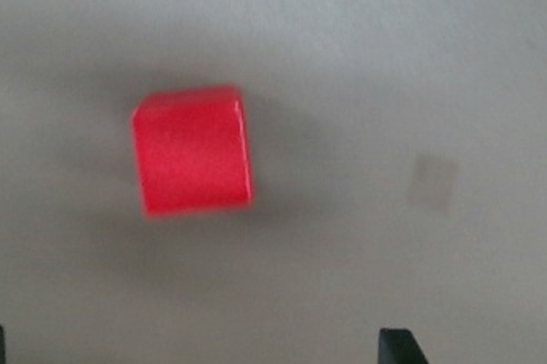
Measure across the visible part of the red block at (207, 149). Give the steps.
Physical span ~ 5.1 cm
Opposite edges: (133, 158), (249, 145)
Apparent span = sqrt((249 - 133)**2 + (158 - 145)**2) = 117 px
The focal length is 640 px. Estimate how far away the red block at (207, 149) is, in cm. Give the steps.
Depth = focal length * physical span / apparent span = 640 * 5.1 / 117 = 27.9 cm
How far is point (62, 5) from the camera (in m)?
0.316
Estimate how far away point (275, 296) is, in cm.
34.2
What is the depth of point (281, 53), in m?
0.321
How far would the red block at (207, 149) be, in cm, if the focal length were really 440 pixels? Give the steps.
Depth = focal length * physical span / apparent span = 440 * 5.1 / 117 = 19.2 cm
